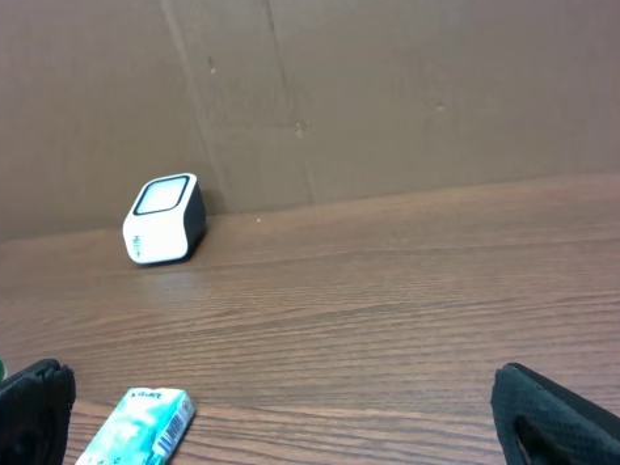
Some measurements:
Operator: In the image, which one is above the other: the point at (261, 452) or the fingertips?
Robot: the fingertips
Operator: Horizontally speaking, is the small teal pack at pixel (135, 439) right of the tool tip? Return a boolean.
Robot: false
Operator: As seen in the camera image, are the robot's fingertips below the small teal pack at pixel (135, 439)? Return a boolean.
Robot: false
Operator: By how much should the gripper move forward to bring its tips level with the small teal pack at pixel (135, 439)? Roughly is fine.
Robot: 13 cm
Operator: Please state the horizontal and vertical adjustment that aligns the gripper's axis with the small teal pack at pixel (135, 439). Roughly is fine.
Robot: 11 cm to the left / 18 cm down
